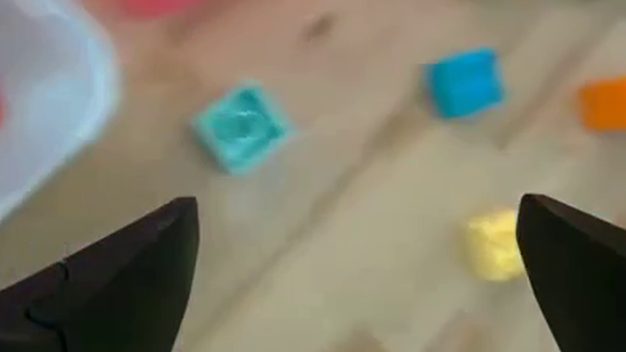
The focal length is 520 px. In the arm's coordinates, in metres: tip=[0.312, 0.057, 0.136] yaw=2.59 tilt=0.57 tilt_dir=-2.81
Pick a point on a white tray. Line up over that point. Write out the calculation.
White tray: at (40, 74)
Going straight down, the gripper lands at: (220, 191)
Gap right in the image ≈ -0.078 m
Gap up in the image ≈ 0.053 m
Image right, in the arm's axes = (cos(yaw), sin(yaw)) = (cos(2.59), sin(2.59)) = (-0.852, 0.524)
Image up, in the arm's axes = (-sin(yaw), cos(yaw)) = (-0.524, -0.852)
Move = gap right · image right + gap up · image up = -0.078 · (-0.852, 0.524) + 0.053 · (-0.524, -0.852) = (0.039, -0.086) m
New position = tip + move = (0.312, 0.057) + (0.039, -0.086) = (0.351, -0.029) m
Length of the move = √(0.039² + (-0.086)²) = 0.094 m
Lined up already (within 0.02 m)? 0.094 ≥ 0.02, so no
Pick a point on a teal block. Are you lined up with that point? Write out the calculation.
Teal block: at (239, 129)
Going straight down, the gripper lands at: (220, 191)
Gap right in the image ≈ 0.005 m
Gap up in the image ≈ 0.029 m
Image right, in the arm's axes = (cos(yaw), sin(yaw)) = (cos(2.59), sin(2.59)) = (-0.852, 0.524)
Image up, in the arm's axes = (-sin(yaw), cos(yaw)) = (-0.524, -0.852)
Move = gap right · image right + gap up · image up = 0.005 · (-0.852, 0.524) + 0.029 · (-0.524, -0.852) = (-0.019, -0.022) m
New position = tip + move = (0.312, 0.057) + (-0.019, -0.022) = (0.293, 0.035) m
Length of the move = √((-0.019)² + (-0.022)²) = 0.029 m
Lined up (within 0.02 m)? 0.029 ≥ 0.02, so no
